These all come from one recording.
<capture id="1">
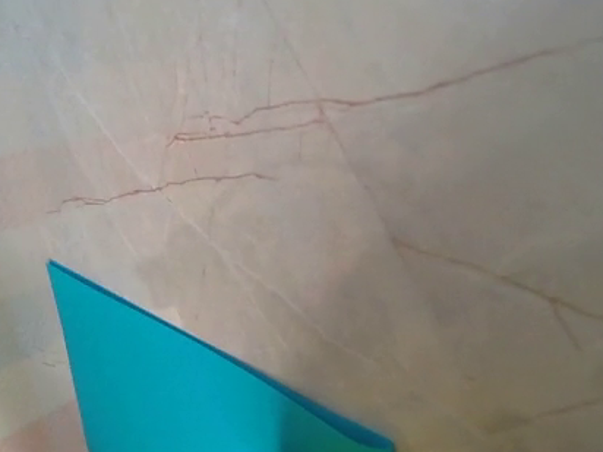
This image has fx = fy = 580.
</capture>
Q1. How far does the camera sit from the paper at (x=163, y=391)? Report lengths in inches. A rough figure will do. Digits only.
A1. 4

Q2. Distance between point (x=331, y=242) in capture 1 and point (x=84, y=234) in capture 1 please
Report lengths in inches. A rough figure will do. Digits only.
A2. 3

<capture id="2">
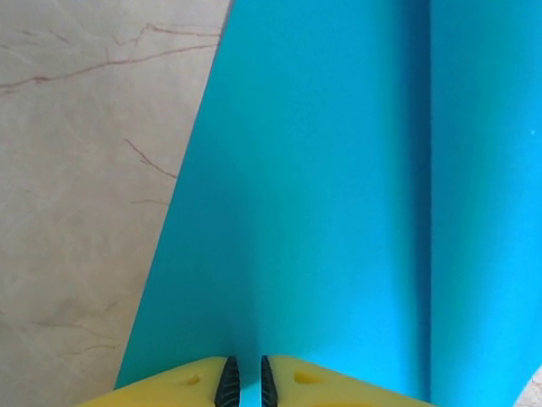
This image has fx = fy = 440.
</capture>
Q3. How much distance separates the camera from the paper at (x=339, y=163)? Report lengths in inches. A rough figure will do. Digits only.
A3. 3

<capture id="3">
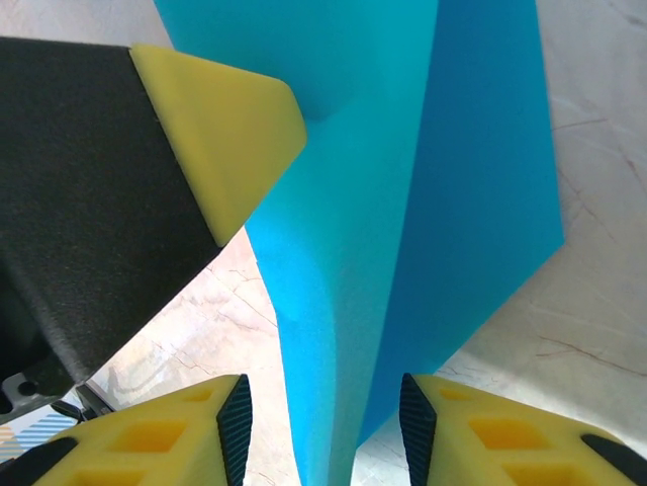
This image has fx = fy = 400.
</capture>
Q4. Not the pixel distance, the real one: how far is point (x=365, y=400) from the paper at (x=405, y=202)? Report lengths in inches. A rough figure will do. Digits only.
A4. 3

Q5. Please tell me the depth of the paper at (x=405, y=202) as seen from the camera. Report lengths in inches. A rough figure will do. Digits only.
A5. 4

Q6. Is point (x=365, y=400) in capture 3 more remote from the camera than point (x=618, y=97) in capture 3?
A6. Yep.

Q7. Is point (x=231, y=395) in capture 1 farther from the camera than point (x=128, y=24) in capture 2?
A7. Yep.

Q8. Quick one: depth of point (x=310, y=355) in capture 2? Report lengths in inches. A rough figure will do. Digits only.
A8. 4

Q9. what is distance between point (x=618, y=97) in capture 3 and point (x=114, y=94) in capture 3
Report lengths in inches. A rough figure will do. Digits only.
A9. 3

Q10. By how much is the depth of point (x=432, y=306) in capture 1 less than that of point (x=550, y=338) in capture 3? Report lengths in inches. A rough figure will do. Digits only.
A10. 1

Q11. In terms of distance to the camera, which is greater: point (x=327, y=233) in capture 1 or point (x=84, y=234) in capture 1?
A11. point (x=84, y=234) in capture 1

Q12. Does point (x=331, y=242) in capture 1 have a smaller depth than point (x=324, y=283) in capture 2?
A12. Yep.

